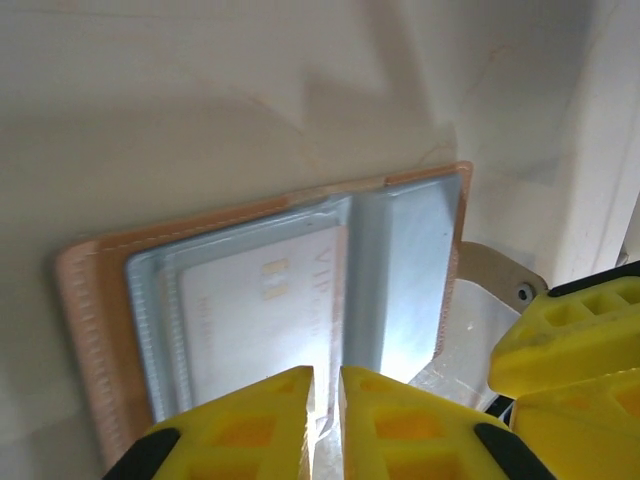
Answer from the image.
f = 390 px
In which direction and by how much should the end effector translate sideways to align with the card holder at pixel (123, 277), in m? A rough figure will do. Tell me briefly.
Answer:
For the card holder at pixel (123, 277): 0.05 m to the left.
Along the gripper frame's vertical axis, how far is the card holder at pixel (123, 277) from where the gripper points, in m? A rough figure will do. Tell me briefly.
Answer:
It's 0.03 m up.
